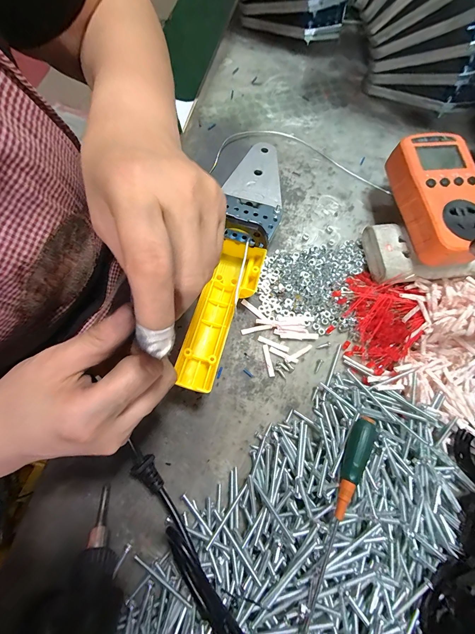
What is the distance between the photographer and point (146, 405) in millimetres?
160

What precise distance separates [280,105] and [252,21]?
5.17 inches

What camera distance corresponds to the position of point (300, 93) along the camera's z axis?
0.345 m

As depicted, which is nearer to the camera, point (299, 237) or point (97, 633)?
point (97, 633)

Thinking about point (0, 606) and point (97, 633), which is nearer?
point (97, 633)

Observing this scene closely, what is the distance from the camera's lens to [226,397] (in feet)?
0.829

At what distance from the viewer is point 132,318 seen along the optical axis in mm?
162

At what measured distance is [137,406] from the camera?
0.157m

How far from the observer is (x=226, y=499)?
0.233 meters

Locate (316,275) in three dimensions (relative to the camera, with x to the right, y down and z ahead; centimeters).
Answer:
(8.0, -4.2, 27.4)

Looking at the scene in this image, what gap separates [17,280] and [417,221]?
34.8 centimetres

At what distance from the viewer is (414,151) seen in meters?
0.255

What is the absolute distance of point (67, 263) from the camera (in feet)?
0.867

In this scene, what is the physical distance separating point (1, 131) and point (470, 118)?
48.5cm

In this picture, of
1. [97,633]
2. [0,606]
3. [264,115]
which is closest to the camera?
[97,633]

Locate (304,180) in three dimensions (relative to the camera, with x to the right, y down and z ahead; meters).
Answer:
(0.078, -0.158, 0.315)

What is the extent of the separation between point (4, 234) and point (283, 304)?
234mm

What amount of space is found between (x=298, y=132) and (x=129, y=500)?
0.426m

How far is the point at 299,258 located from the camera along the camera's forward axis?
0.286 m

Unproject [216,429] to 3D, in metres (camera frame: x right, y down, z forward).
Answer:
(-0.019, 0.102, 0.246)

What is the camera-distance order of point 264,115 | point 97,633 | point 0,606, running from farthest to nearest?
point 264,115 → point 0,606 → point 97,633

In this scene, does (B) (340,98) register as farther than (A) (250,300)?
Yes

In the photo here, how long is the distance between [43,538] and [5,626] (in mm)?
54
